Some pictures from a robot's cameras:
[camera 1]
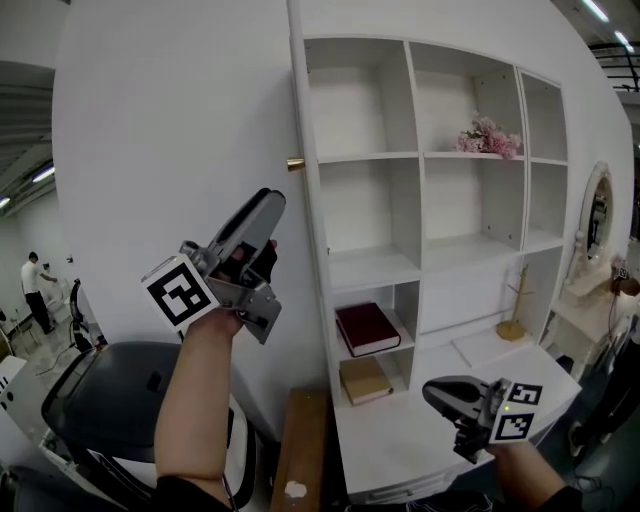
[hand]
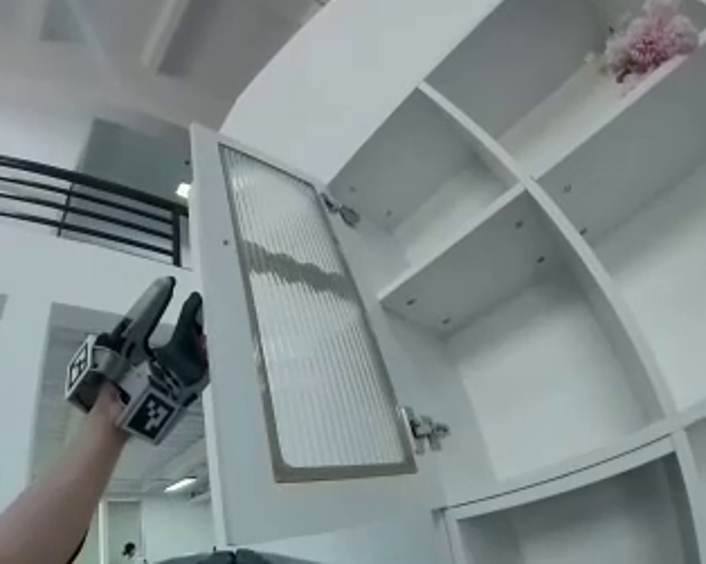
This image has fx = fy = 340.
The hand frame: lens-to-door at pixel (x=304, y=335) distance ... 39.2 centimetres
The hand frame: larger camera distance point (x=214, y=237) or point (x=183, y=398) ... Point (x=214, y=237)
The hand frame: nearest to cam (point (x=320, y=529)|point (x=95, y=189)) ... Point (x=320, y=529)
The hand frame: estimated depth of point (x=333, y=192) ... 79.0 centimetres
